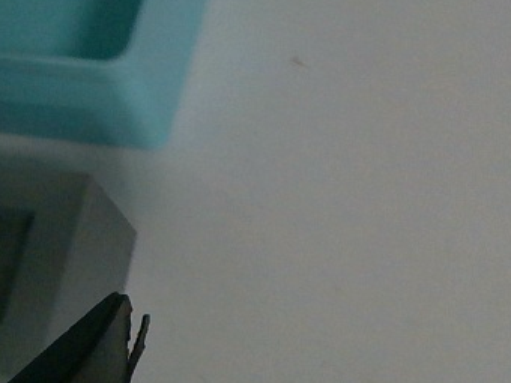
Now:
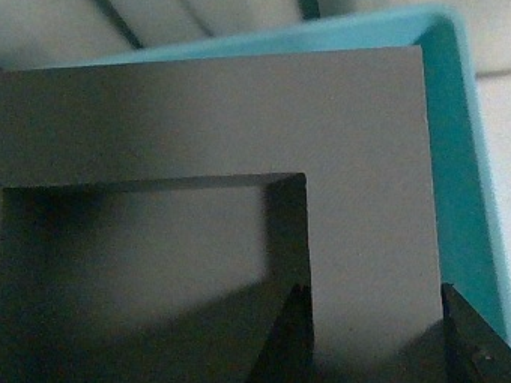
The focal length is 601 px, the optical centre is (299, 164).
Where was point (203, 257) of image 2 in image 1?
out of view
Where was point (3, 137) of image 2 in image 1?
out of view
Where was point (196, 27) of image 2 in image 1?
out of view
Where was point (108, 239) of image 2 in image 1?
out of view
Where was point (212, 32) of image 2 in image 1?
out of view
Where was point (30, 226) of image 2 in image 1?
on the gripper
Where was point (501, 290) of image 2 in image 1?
out of view
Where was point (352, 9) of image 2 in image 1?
out of view
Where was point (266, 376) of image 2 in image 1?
on the gripper
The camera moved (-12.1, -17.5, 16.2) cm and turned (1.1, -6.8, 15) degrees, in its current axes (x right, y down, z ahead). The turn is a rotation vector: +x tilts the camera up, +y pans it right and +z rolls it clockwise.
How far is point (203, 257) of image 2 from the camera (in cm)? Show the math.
Match in image 1: out of view, so can't triangulate
Estimated depth: about 10.6 cm
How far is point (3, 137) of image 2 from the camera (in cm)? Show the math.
Match in image 1: out of view, so can't triangulate
Estimated depth: about 9.3 cm
